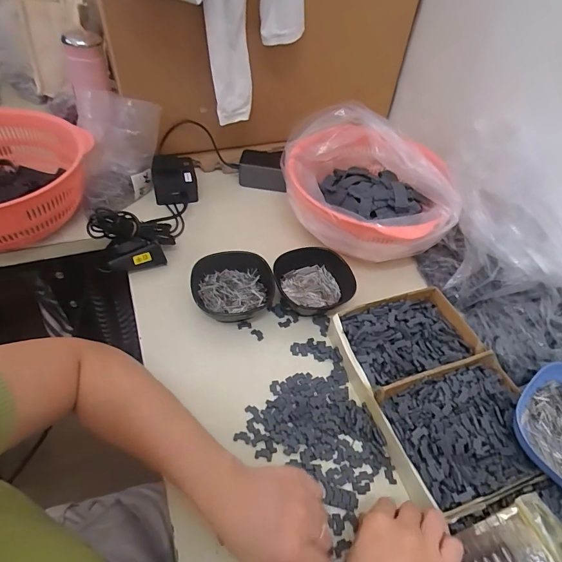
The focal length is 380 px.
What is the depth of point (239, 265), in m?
0.50
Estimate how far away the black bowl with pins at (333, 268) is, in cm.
54.4
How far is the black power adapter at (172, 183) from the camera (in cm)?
66.4
